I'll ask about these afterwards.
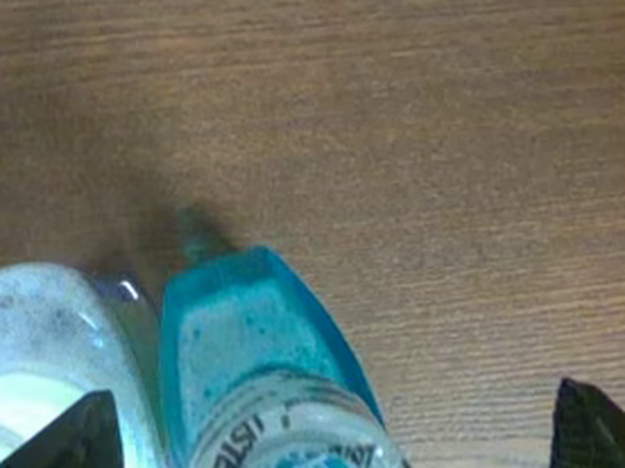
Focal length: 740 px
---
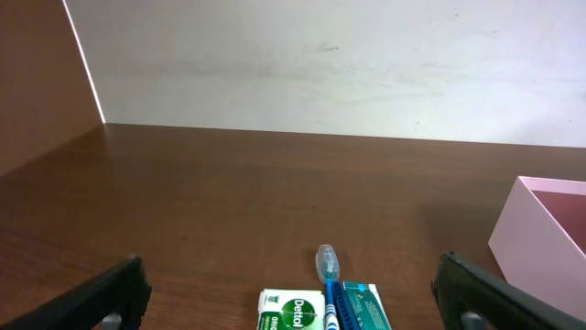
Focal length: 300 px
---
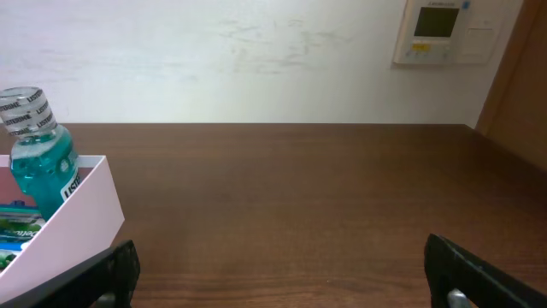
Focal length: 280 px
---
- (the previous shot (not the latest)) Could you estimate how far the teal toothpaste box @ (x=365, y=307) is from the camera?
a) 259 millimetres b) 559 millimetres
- a
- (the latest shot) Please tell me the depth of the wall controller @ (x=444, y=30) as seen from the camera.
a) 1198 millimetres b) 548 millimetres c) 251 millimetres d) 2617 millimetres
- b
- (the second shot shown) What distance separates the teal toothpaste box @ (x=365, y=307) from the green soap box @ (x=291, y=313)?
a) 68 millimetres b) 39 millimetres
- a
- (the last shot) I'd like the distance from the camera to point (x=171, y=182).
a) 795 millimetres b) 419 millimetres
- b
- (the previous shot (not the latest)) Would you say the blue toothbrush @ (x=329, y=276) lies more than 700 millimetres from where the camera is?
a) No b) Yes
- a
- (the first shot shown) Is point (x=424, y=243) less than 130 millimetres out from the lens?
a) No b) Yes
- a
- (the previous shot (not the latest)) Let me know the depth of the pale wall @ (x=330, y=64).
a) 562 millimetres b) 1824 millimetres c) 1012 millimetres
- a
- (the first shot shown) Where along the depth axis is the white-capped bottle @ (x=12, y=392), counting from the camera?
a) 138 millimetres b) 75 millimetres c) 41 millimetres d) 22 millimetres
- a
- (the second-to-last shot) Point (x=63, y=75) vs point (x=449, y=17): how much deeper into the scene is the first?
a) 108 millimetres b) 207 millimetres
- a
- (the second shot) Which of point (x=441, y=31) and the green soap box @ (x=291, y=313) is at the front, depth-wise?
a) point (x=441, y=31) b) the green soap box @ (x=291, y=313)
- b
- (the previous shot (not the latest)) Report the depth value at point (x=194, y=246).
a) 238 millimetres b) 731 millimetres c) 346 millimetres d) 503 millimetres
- c
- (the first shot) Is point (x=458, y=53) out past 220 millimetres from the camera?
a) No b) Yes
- b
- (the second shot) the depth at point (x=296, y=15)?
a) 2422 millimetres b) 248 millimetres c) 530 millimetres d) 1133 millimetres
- c
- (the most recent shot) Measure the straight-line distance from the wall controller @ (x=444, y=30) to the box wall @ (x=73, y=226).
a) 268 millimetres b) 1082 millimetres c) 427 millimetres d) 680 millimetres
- d
